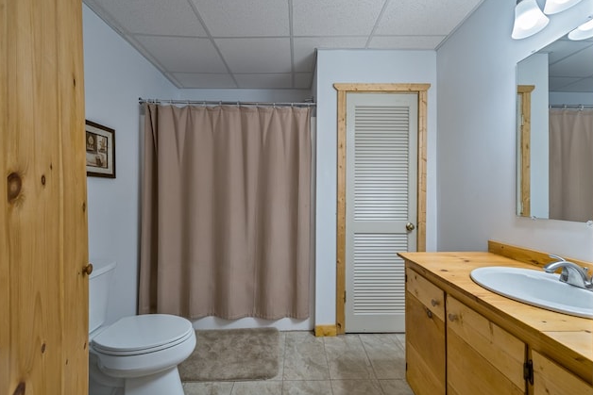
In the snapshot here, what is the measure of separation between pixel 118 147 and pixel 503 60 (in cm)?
260

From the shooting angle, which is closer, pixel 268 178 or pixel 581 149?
pixel 581 149

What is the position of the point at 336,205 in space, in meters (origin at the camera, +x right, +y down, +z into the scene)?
(0.34, 0.06, 2.12)

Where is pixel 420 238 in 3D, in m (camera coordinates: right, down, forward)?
(1.04, 0.35, 2.10)

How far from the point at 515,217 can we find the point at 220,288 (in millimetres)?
2100

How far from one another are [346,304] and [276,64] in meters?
2.24

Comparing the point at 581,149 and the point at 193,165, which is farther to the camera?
the point at 193,165

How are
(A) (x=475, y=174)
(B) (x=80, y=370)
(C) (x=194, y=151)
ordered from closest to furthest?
(B) (x=80, y=370) < (A) (x=475, y=174) < (C) (x=194, y=151)

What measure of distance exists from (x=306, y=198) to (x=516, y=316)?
156 centimetres

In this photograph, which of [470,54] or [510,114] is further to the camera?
[470,54]

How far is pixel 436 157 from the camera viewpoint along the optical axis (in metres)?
2.10

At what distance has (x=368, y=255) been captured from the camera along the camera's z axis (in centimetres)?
213

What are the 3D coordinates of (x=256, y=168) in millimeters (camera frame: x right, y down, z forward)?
(-343, -250, 2158)

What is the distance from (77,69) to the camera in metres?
0.66

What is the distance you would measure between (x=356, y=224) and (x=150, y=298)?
1851 millimetres

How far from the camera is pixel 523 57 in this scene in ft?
4.24

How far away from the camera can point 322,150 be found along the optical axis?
212 centimetres

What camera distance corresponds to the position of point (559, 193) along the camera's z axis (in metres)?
1.11

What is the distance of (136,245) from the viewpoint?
2.13m

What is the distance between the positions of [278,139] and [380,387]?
1889mm

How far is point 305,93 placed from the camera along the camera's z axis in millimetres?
3022

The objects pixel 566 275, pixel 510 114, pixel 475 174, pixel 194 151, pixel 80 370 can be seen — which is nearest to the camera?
pixel 80 370

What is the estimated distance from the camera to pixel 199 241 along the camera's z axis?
6.94 ft
